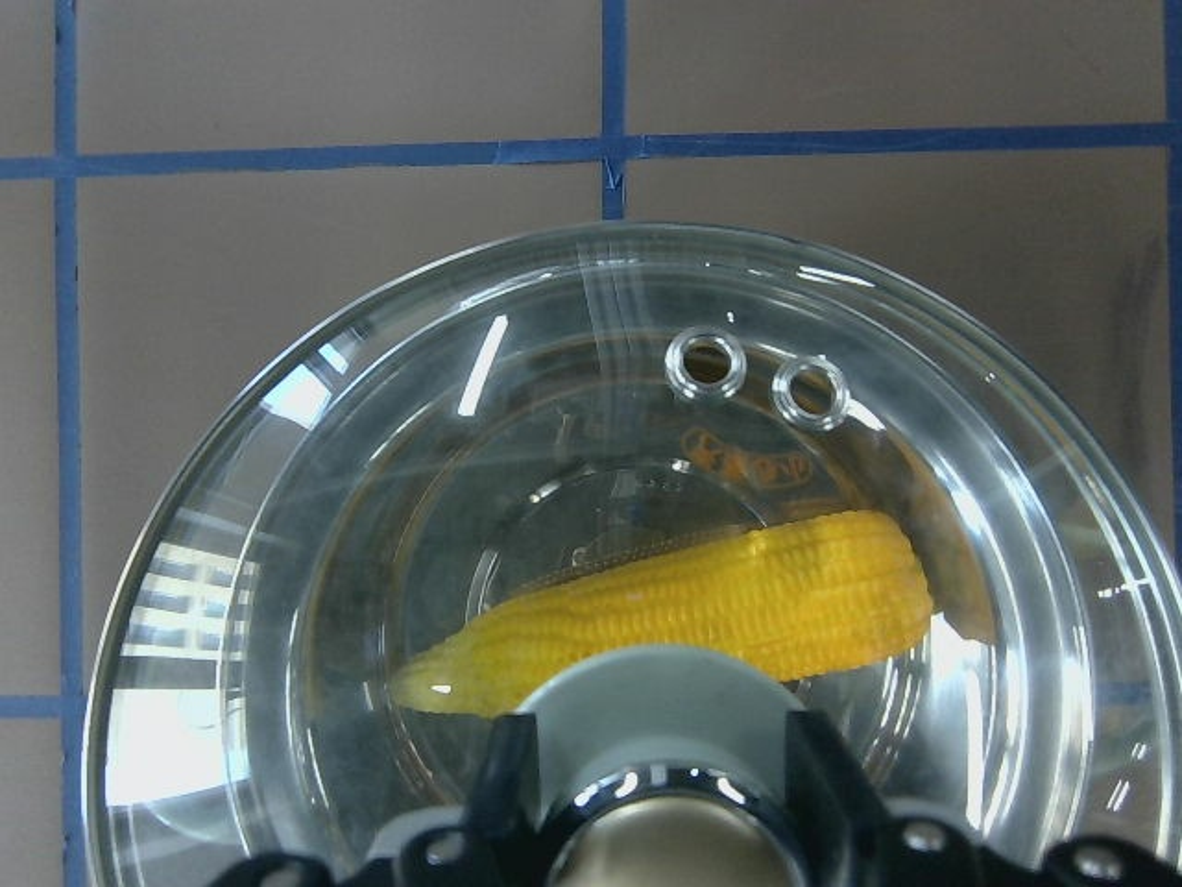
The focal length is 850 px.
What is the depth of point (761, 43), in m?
0.363
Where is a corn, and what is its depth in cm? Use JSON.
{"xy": [815, 595], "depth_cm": 26.7}
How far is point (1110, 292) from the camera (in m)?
0.358
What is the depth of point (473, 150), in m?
0.367
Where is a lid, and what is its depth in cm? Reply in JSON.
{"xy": [547, 405], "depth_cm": 25.8}
